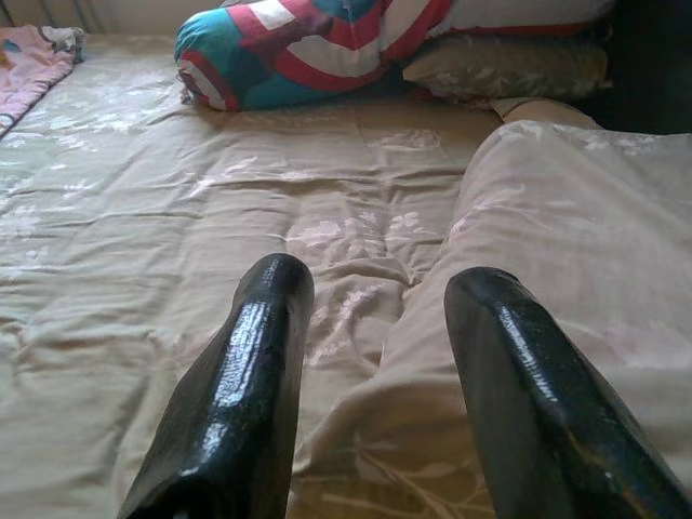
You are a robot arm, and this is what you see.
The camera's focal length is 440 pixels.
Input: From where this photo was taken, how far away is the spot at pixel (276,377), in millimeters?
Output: about 63 millimeters
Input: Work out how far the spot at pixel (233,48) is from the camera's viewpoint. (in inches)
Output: about 30.4 inches
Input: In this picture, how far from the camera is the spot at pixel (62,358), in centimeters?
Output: about 42.6 centimeters
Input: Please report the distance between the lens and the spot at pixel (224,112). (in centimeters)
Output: about 83.8 centimeters
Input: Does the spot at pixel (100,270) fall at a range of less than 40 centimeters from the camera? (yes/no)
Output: no
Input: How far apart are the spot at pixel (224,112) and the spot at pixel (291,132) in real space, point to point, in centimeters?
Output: about 15.2 centimeters
